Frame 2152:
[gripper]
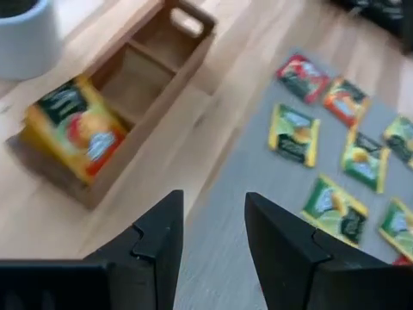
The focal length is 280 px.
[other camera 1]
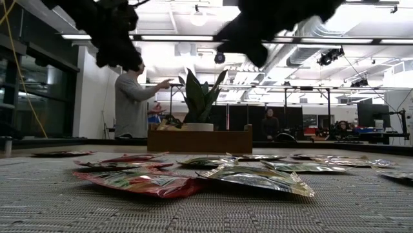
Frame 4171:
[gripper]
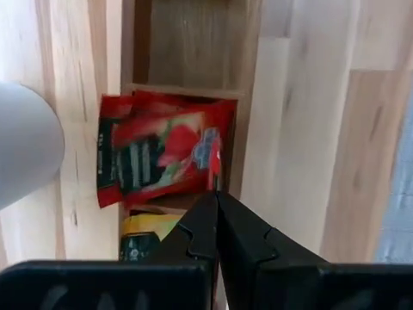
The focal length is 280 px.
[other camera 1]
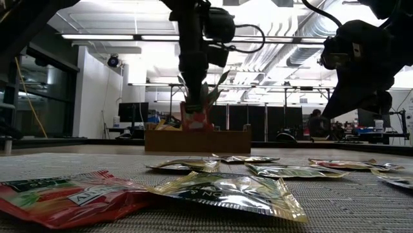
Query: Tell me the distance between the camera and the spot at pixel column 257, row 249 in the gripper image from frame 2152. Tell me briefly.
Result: Roughly 9.1 cm from the viewpoint.
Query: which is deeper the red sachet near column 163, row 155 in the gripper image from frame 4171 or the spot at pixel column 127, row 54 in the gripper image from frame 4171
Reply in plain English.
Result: Farther: the spot at pixel column 127, row 54 in the gripper image from frame 4171
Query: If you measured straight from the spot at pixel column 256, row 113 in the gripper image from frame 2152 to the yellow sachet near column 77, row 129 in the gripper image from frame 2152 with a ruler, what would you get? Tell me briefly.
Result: Approximately 22.8 cm.
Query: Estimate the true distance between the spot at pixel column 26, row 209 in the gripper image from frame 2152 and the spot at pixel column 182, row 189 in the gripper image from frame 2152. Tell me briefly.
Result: 14.7 cm
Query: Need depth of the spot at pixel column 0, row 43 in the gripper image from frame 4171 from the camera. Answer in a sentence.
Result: I'd say 20.9 cm.
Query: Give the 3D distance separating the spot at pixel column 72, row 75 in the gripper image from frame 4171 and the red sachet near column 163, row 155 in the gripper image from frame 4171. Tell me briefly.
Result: 11.1 cm
